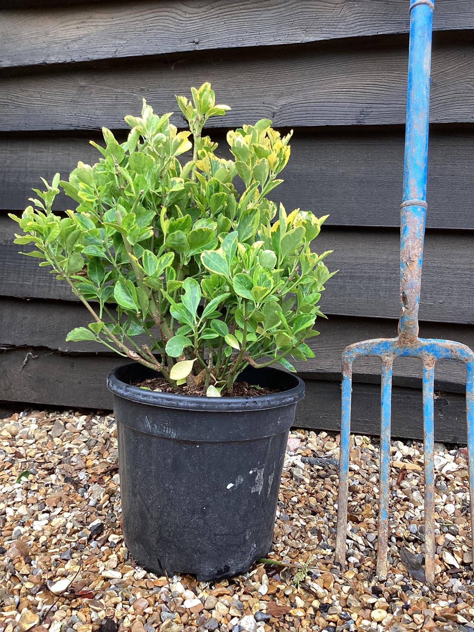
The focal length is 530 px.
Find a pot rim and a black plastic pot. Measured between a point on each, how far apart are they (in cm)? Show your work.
Pot rim: pixel (207, 402), depth ~ 65.7 cm
Black plastic pot: pixel (200, 473), depth ~ 68.7 cm
Difference in the image plane ~ 9.7 cm
Depth difference = 68.7 - 65.7 = 3.0 cm
Total distance = sqrt(difference in the image plane**2 + depth difference**2) = sqrt(9.7**2 + 3.0**2) = 10.2 cm
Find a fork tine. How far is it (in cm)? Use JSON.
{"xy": [428, 467], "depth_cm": 76.2}
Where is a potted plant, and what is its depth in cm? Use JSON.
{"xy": [192, 326], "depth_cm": 67.2}
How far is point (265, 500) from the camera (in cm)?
73.3
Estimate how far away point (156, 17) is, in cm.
103.5
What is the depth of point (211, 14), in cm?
101.6
